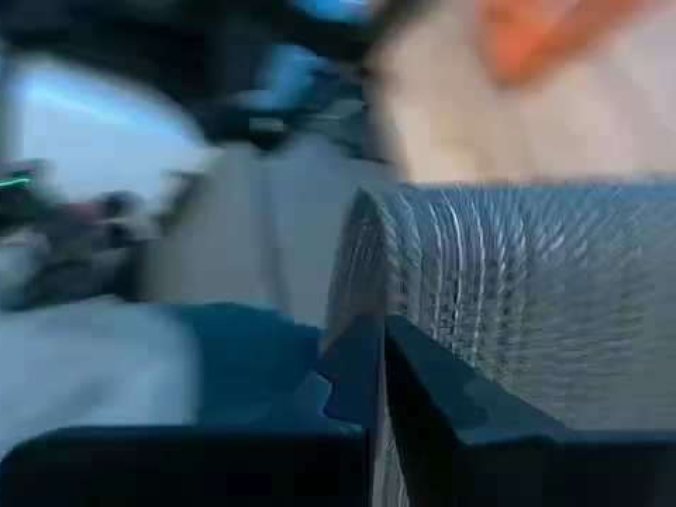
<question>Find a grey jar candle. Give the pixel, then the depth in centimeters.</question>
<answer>Not found</answer>
